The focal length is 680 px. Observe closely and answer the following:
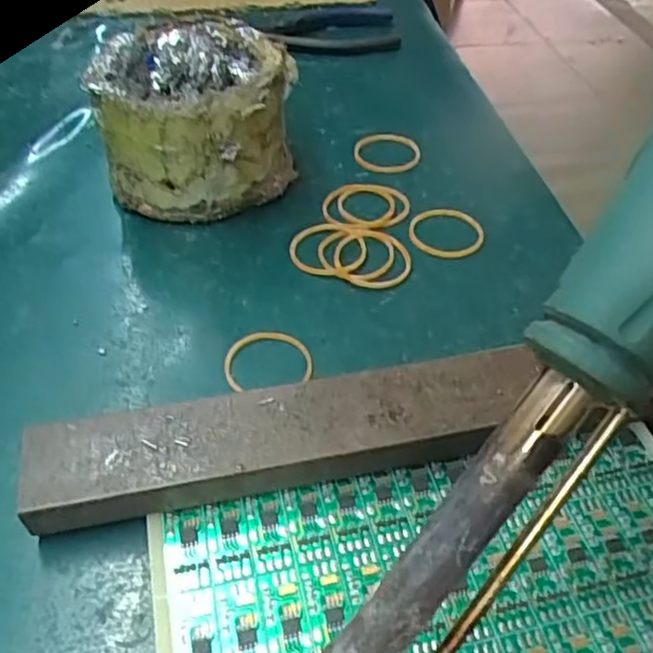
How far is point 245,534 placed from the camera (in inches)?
7.94

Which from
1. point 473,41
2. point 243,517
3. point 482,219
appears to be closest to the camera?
point 243,517

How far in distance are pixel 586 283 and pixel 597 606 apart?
102mm

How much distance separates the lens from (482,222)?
310 mm

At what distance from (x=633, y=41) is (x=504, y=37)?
0.41 m

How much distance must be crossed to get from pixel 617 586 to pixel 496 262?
0.469 feet

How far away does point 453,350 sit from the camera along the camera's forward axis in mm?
255

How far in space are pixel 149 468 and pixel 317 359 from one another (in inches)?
3.12

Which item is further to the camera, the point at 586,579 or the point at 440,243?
the point at 440,243

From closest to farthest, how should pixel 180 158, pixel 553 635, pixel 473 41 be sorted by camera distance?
pixel 553 635
pixel 180 158
pixel 473 41

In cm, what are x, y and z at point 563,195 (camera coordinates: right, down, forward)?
(60.0, -33.0, 172.2)

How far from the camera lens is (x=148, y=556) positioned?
0.20m

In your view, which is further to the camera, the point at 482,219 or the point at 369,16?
the point at 369,16

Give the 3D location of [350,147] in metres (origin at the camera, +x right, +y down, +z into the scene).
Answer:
(0.012, -0.092, 0.352)

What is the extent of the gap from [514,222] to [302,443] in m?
0.16

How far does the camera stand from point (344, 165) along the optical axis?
340 millimetres

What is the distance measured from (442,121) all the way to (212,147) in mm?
148

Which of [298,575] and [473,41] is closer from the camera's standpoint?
[298,575]

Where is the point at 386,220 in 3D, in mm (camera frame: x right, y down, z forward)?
(27, -47, 307)

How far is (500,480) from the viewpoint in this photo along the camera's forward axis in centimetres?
13.5

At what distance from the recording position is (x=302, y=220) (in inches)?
12.12

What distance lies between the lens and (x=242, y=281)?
28.3 centimetres

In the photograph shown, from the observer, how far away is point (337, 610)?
0.19 meters
